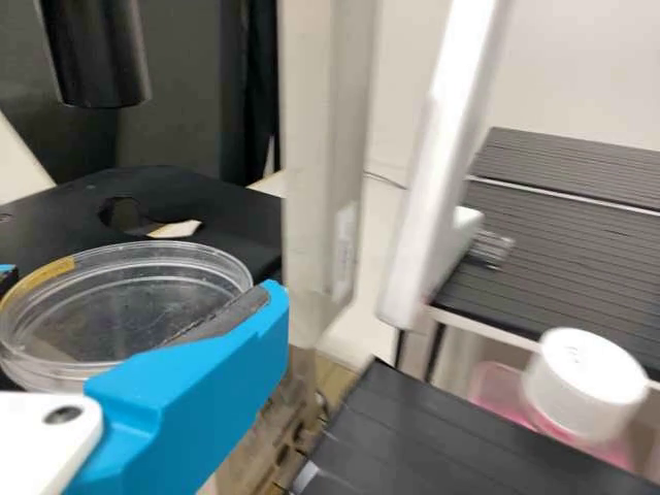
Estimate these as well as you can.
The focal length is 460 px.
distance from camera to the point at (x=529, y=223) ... 411 mm
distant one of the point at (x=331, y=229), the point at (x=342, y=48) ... The point at (x=331, y=229)
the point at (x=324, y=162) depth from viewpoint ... 196 mm
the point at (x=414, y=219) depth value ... 244 mm
